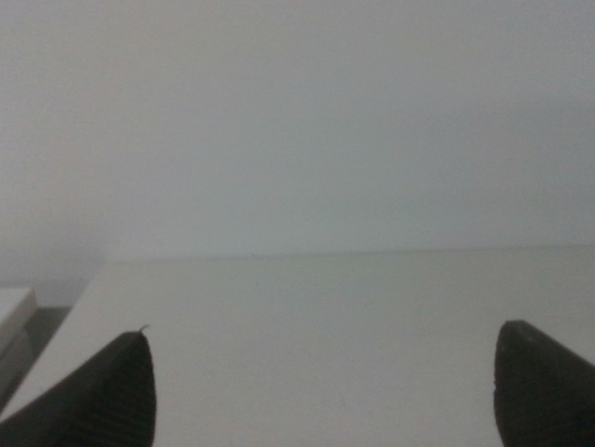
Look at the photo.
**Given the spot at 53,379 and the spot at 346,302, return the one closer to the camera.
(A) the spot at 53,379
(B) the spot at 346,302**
(A)

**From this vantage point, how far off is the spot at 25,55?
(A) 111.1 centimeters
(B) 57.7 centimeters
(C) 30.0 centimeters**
(B)

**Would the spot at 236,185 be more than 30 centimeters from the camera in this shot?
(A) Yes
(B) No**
(A)

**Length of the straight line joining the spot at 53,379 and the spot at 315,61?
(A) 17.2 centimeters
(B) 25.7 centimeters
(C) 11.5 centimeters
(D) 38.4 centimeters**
(D)

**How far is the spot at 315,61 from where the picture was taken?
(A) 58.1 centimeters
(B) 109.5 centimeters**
(A)

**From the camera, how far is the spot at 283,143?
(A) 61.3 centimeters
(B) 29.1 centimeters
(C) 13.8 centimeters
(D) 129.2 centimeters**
(A)

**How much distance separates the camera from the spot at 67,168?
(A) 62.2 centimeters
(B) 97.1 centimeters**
(A)

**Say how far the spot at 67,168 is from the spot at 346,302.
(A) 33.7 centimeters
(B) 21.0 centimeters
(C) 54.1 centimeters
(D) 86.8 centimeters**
(A)

